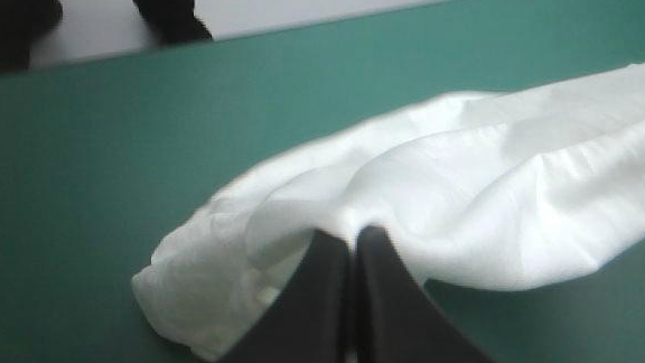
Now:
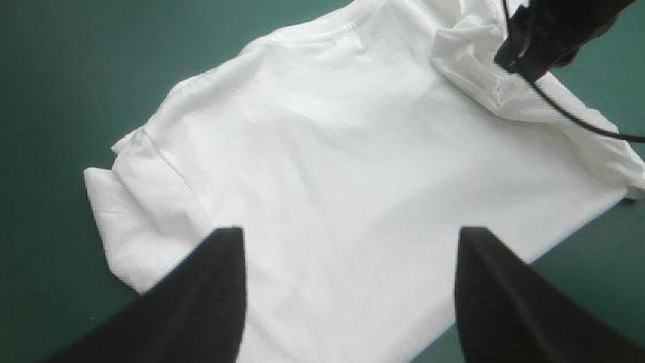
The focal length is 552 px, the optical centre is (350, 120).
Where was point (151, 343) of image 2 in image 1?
on the gripper
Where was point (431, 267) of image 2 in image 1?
out of view
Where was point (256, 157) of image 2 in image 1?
out of view
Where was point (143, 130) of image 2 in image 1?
out of view
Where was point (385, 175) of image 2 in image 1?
out of view
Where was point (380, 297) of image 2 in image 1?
out of view
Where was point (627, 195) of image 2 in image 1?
out of view
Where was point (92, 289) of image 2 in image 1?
out of view
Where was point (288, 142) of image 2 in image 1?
out of view
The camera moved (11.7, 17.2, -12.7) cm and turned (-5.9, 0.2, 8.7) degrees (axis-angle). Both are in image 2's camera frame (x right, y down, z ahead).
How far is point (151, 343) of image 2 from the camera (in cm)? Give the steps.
In image 1: it moves with the camera, so can't triangulate
Estimated depth: about 7.4 cm
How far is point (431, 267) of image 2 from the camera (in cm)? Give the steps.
In image 1: out of view, so can't triangulate
Estimated depth: about 45.1 cm
